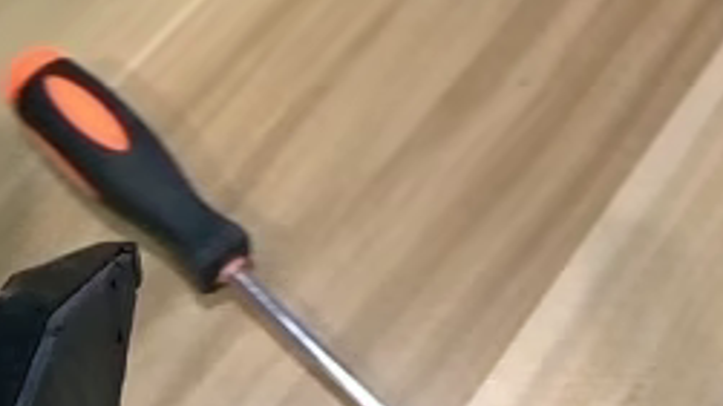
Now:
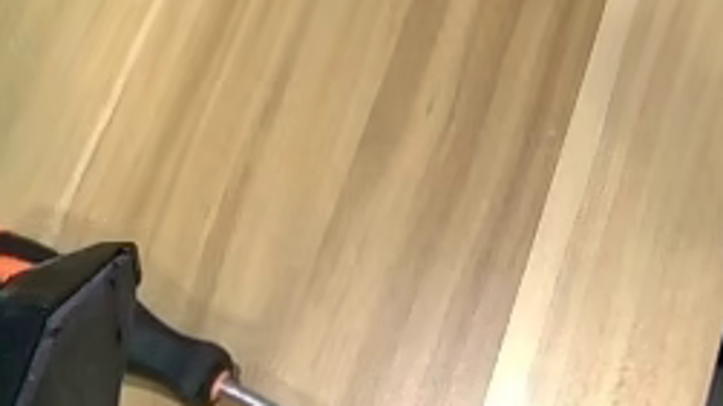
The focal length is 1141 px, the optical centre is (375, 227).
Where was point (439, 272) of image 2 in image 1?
[482, 238]
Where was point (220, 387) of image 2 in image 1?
[231, 271]
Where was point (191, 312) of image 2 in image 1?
[225, 197]
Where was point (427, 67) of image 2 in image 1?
[529, 49]
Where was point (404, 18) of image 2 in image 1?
out of view
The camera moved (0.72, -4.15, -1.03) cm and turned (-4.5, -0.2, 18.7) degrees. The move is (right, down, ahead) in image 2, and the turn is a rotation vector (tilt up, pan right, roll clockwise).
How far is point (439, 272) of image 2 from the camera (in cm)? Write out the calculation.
Same point in image 1: (482, 238)
Lens distortion: small
Corrected for the turn = (482, 238) rotated by (4.5, 0.2, -18.7) degrees = (470, 114)
Shift in y = 114 − 272 = -158 px
Pixels from centre = 114 − 227 = -113 px
Depth = (focal length × move down − pixels from centre × move ahead) ÷ shift = (1141 × (-4.15) − (-113) × (-1.03)) ÷ (-158) = (-4735.15 − 116.39) ÷ (-158) = -4851.54 ÷ (-158) = 30.7 cm
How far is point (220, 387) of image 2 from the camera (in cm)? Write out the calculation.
Same point in image 1: (231, 271)
Lens distortion: small
Corrected for the turn = (231, 271) rotated by (4.5, 0.2, -18.7) degrees = (242, 226)
Shift in y = 226 − 387 = -161 px
Pixels from centre = 226 − 227 = -1 px
Depth = (focal length × move down − pixels from centre × move ahead) ÷ shift = (1141 × (-4.15) − (-1) × (-1.03)) ÷ (-161) = (-4735.15 − 1.03) ÷ (-161) = -4736.18 ÷ (-161) = 29.4 cm
